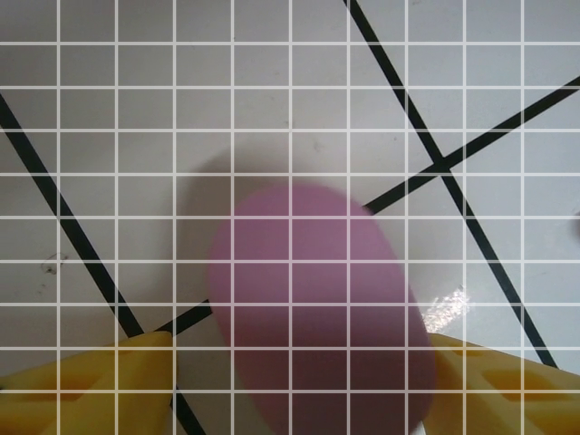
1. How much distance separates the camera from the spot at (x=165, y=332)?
8.9 cm.
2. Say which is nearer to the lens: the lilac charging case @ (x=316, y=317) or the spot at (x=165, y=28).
The lilac charging case @ (x=316, y=317).
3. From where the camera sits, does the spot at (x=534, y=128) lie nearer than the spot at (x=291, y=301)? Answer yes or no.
No.
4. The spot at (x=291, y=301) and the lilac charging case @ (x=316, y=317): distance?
0.6 cm.
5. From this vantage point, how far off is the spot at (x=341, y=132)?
10.5 cm.
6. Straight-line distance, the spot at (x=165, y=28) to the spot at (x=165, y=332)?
8.1 cm.
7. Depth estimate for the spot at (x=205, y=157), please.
9.8 cm.
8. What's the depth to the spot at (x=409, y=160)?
10.8 cm.
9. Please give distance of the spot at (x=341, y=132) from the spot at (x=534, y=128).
6.5 cm.
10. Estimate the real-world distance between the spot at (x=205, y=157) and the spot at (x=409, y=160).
6.0 cm.
